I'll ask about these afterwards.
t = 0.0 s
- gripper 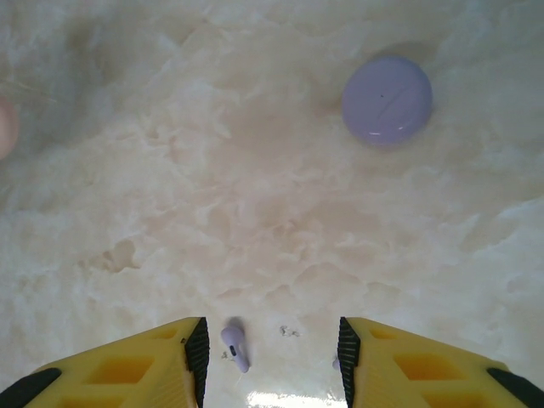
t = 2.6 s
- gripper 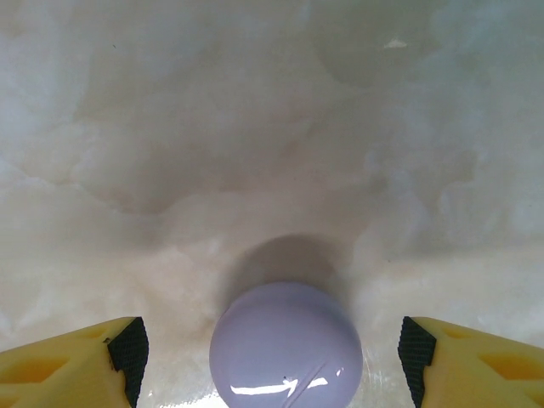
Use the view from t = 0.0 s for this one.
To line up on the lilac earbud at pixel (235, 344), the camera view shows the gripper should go down.
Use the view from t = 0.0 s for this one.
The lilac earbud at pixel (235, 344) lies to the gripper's left.
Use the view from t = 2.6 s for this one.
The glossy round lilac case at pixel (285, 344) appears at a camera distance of 9.9 cm.
